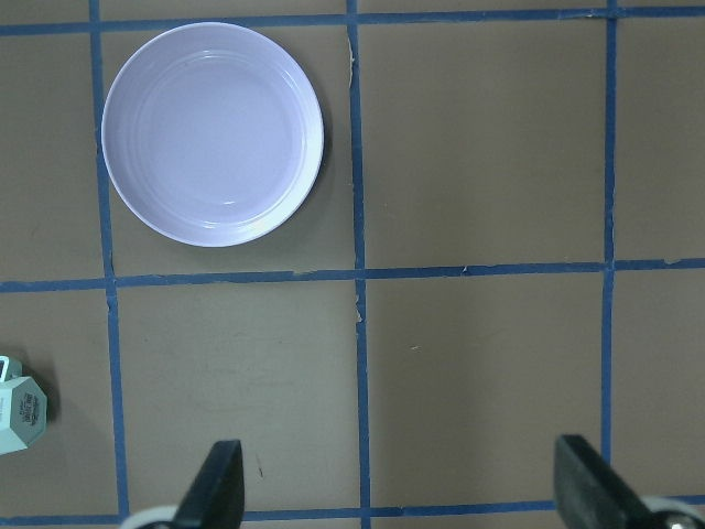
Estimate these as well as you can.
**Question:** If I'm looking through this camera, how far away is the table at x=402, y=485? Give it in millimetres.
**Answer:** 516 millimeters from the camera.

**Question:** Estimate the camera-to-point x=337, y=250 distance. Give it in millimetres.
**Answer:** The camera is 500 millimeters from point x=337, y=250.

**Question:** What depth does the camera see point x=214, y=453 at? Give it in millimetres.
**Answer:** 139 millimeters or so.

